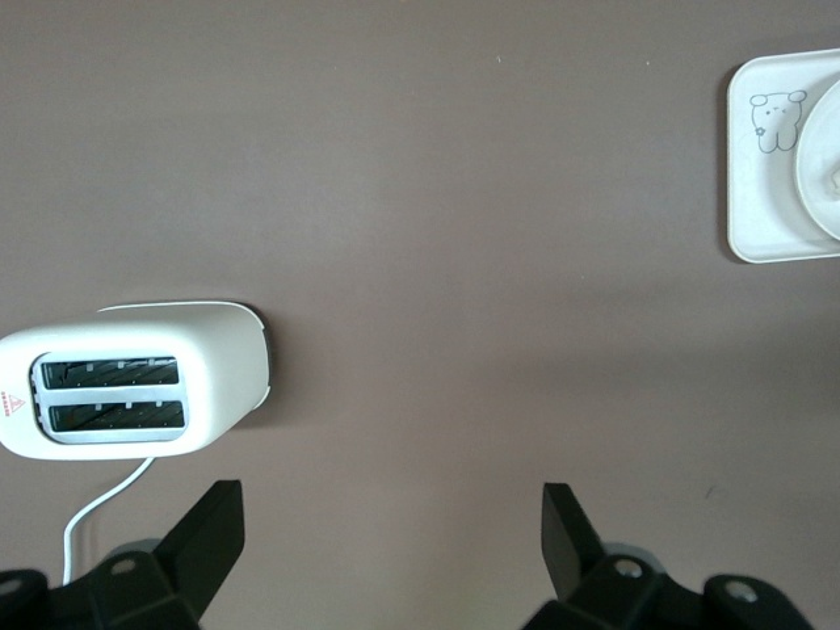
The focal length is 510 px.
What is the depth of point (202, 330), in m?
0.48
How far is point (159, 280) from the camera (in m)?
0.61
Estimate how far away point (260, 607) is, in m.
0.67
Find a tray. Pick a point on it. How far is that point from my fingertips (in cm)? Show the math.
Where the fingertips would meet: at (392, 513), depth ≈ 16.4 cm
Tray: at (775, 91), depth ≈ 55.0 cm
Ahead = object depth - fingertip depth = 55.0 - 16.4 = 38.6 cm
Right of the fingertips ≈ 39.3 cm
Down from the fingertips ≈ -31.3 cm
Distance = √(ahead² + right² + down²) = √(38.6² + 39.3² + (-31.3)²) = 63.4 cm
